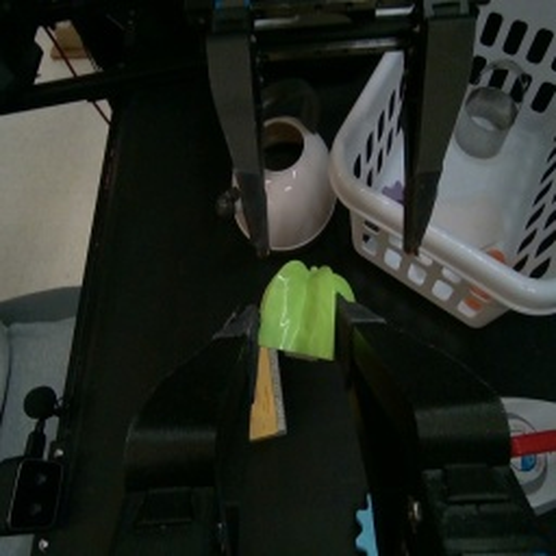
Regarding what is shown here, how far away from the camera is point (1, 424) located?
0.399 metres

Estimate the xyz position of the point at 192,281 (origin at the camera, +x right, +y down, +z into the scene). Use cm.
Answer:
(-9.3, 0.4, 36.4)

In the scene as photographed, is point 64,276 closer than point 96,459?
No

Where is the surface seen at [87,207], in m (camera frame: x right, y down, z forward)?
(-0.719, -0.194, 1.270)

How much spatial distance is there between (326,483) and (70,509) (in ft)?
0.741

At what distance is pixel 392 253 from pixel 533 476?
0.569 feet

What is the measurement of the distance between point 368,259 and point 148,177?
275 millimetres

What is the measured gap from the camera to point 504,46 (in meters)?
0.363

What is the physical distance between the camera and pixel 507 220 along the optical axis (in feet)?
1.141

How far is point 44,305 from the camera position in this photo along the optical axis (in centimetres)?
47.5

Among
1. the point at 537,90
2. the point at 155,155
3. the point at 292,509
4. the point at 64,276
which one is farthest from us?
the point at 64,276

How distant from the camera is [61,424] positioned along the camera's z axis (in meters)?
0.325

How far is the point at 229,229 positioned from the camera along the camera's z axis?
14.98 inches

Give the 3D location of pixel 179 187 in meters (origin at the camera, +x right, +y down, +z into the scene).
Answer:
(-0.121, -0.080, 0.410)

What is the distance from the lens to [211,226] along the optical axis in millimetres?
385

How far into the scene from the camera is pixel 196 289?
0.360 metres

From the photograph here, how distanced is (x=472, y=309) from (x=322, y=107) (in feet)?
0.793

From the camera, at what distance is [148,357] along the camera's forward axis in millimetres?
340

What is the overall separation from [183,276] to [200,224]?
2.01 inches

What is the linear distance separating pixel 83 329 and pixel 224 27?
0.305 meters

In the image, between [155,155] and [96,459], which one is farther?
[155,155]

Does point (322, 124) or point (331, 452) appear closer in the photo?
point (331, 452)

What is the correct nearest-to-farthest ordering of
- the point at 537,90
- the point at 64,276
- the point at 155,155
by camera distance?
the point at 537,90, the point at 155,155, the point at 64,276
